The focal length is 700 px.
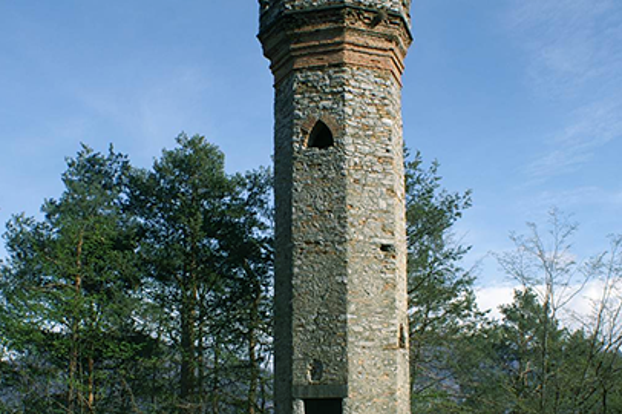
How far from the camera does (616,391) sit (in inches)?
819

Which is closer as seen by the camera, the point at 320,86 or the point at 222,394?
the point at 320,86

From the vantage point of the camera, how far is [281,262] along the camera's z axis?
544 inches

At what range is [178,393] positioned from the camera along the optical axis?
20.8m

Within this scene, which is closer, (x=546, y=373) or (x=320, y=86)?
(x=320, y=86)

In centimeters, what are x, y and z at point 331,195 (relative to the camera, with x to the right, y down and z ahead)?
(39, -21, 1352)

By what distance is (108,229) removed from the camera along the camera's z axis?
65.8 ft

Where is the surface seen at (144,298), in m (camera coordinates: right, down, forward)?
(-5.00, 2.74, 20.74)

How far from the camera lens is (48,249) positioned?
20325 millimetres

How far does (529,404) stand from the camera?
64.9 ft

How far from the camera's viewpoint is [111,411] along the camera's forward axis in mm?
21011

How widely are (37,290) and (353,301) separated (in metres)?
10.1

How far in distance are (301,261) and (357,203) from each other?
5.10ft

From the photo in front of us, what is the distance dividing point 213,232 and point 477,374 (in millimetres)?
9708

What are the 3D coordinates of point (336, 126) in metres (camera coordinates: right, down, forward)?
(0.48, -1.56, 13.90)

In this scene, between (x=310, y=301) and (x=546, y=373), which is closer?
(x=310, y=301)

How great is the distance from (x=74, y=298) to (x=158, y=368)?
3388 millimetres

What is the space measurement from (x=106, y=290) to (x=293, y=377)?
981 cm

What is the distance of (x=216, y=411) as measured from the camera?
20.2 meters

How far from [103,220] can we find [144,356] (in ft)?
13.8

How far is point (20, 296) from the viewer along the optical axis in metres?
18.9

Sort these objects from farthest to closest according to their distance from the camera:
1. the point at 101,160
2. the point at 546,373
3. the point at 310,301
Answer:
the point at 101,160, the point at 546,373, the point at 310,301

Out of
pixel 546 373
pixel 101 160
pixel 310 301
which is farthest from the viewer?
pixel 101 160
